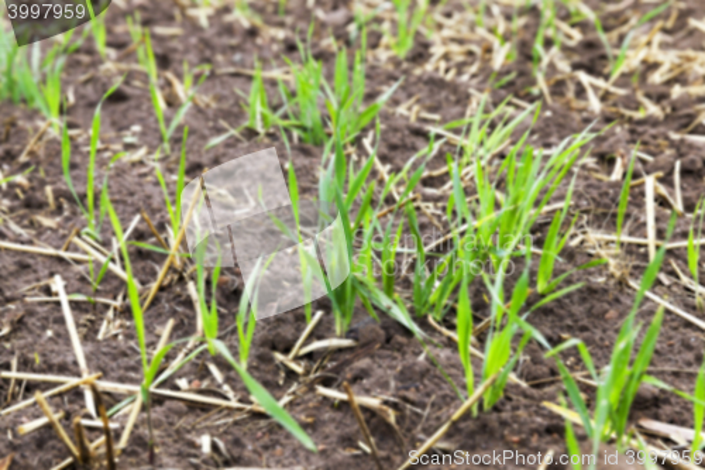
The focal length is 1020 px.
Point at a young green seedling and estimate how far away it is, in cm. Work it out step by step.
Position in the image: (89, 171)
Endpoints: (85, 232), (113, 85)
Span in the image = sqrt((113 - 85)^2 + (232 - 85)^2) = 150 px
Actual span: about 11.6 cm
Distance from the camera = focal length * actual span / span in the image = 1020 * 11.6 / 150 = 78.9 cm
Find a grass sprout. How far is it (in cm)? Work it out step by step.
Position in the image: (619, 369)
Endpoints: (594, 450), (673, 216)
Span in the image = sqrt((673 - 594)^2 + (450 - 216)^2) = 247 px
Actual span: about 14.4 cm
Distance from the camera = focal length * actual span / span in the image = 1020 * 14.4 / 247 = 59.5 cm
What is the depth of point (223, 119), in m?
0.953
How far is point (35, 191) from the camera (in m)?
0.857
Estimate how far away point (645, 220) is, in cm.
79.9
